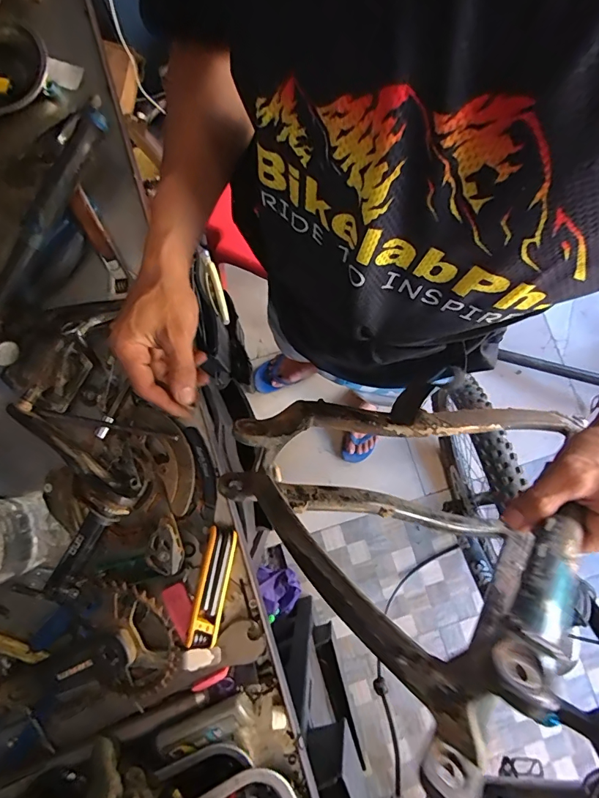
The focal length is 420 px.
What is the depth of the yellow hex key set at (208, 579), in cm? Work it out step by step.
Opposite edges: (225, 526), (199, 649)
True size ≈ 15.0 cm
Apparent size = √((225 − 199)² + (649 − 526)²) = 126 px
Distance from the camera = focal length × true size ÷ apparent size = 420 × 15.0 ÷ 126 = 50.0 cm
